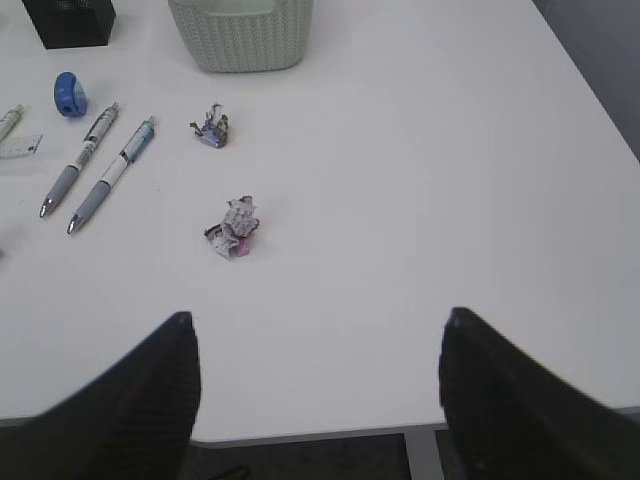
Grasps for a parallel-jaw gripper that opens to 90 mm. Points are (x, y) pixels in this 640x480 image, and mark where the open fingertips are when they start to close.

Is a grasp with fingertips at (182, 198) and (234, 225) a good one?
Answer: No

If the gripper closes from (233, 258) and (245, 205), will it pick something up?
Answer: Yes

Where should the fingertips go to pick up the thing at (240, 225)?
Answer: [[224, 261], [253, 201]]

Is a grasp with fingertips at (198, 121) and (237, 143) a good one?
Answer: Yes

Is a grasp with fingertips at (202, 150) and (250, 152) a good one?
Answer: No

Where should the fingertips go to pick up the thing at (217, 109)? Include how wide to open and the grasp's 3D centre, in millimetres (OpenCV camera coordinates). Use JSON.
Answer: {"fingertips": [[182, 136], [239, 125]], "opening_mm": 56, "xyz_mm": [-110, -89, 488]}

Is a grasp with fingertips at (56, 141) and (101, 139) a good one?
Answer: No

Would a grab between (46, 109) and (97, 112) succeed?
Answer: Yes

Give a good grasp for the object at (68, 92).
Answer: [[46, 102], [104, 107]]

